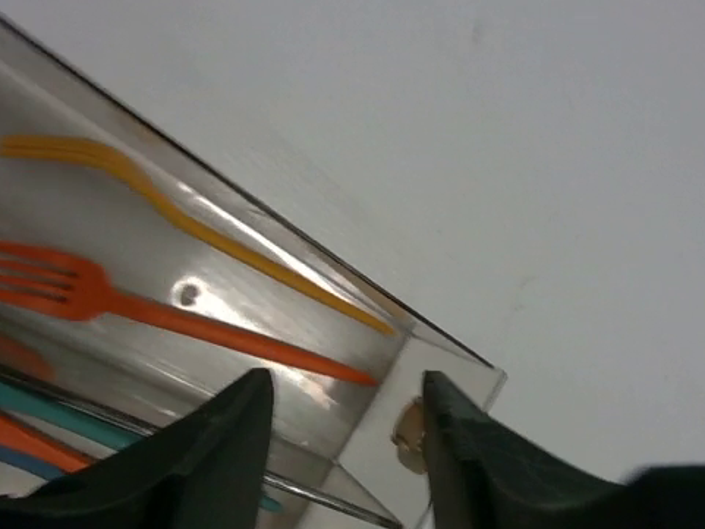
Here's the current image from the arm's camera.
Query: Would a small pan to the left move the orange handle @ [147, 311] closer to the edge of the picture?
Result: no
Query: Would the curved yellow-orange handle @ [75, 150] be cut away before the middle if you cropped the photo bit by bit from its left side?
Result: yes
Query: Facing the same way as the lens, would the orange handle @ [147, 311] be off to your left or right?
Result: left
